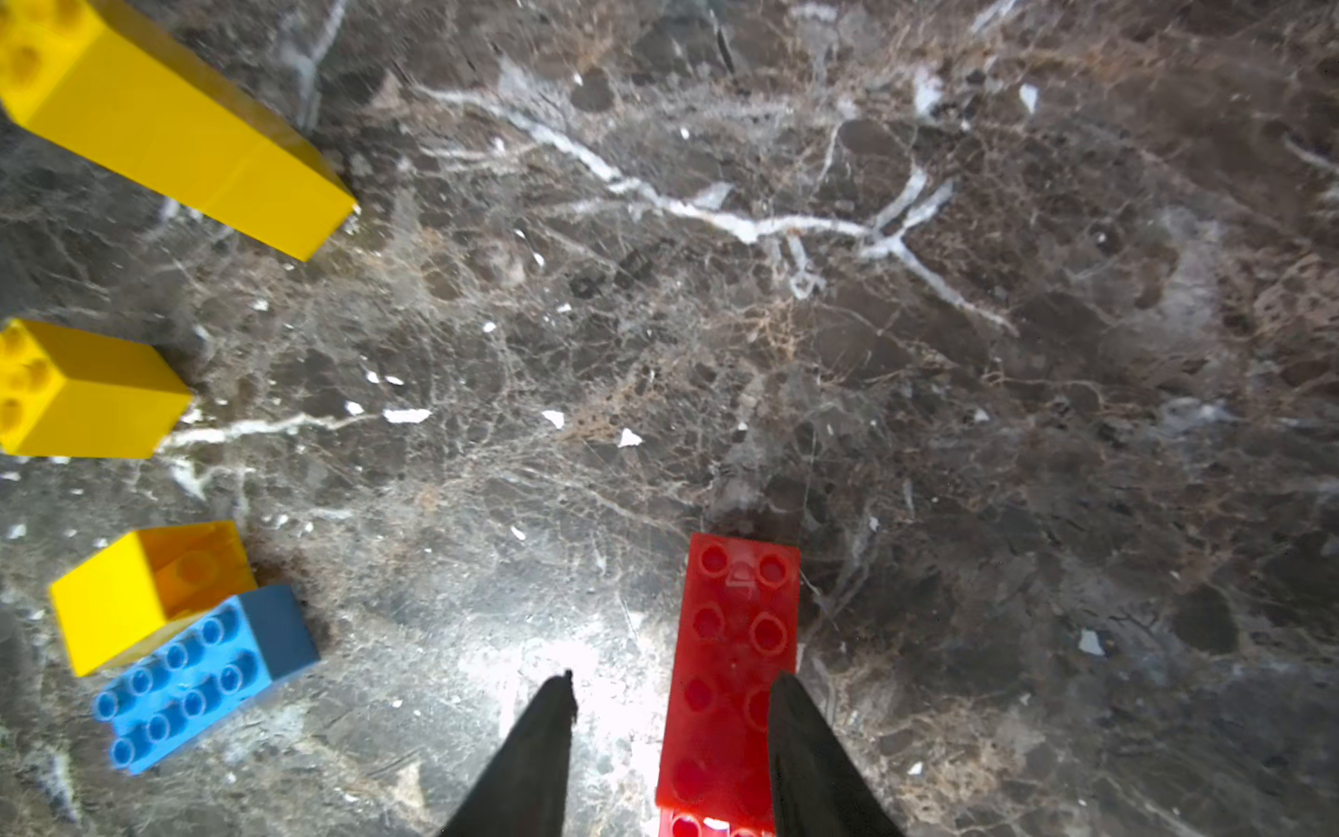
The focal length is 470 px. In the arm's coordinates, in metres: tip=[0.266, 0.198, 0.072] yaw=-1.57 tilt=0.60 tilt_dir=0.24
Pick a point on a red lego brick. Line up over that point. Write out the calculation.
Red lego brick: at (741, 588)
Spot straight below the gripper: (680, 657)
Gap right in the picture ≈ 0.015 m
Gap up in the picture ≈ 0.016 m
Picture right, in the arm's axes = (cos(yaw), sin(yaw)) = (cos(-1.57), sin(-1.57)) = (0.001, -1.000)
Picture up, in the arm's axes = (-sin(yaw), cos(yaw)) = (1.000, 0.001)
Move = gap right · picture right + gap up · picture up = 0.015 · (0.001, -1.000) + 0.016 · (1.000, 0.001) = (0.016, -0.015) m
Goal = tip + move = (0.266, 0.198) + (0.016, -0.015) = (0.282, 0.183) m
Distance to move = √(0.016² + (-0.015)²) = 0.022 m
Already lined up (within 0.02 m)? 0.022 ≥ 0.02, so no
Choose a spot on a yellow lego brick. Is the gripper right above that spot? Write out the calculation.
Yellow lego brick: at (127, 600)
Spot straight below the gripper: (680, 657)
Gap right in the picture ≈ -0.182 m
Gap up in the picture ≈ 0.005 m
Picture right, in the arm's axes = (cos(yaw), sin(yaw)) = (cos(-1.57), sin(-1.57)) = (0.001, -1.000)
Picture up, in the arm's axes = (-sin(yaw), cos(yaw)) = (1.000, 0.001)
Move = gap right · picture right + gap up · picture up = -0.182 · (0.001, -1.000) + 0.005 · (1.000, 0.001) = (0.005, 0.182) m
Goal = tip + move = (0.266, 0.198) + (0.005, 0.182) = (0.271, 0.380) m
Distance to move = √(0.005² + 0.182²) = 0.182 m
Lined up (within 0.02 m)? 0.182 ≥ 0.02, so no
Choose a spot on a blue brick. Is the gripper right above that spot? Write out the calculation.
Blue brick: at (248, 646)
Spot straight below the gripper: (680, 657)
Gap right in the picture ≈ -0.150 m
Gap up in the picture ≈ -0.011 m, after correcting for the viewing angle (in raw pixels, the point is above the landing spot)
Picture right, in the arm's axes = (cos(yaw), sin(yaw)) = (cos(-1.57), sin(-1.57)) = (0.001, -1.000)
Picture up, in the arm's axes = (-sin(yaw), cos(yaw)) = (1.000, 0.001)
Move = gap right · picture right + gap up · picture up = -0.150 · (0.001, -1.000) + (-0.011) · (1.000, 0.001) = (-0.011, 0.150) m
Goal = tip + move = (0.266, 0.198) + (-0.011, 0.150) = (0.255, 0.348) m
Distance to move = √((-0.011)² + 0.150²) = 0.150 m
Lined up (within 0.02 m)? 0.150 ≥ 0.02, so no
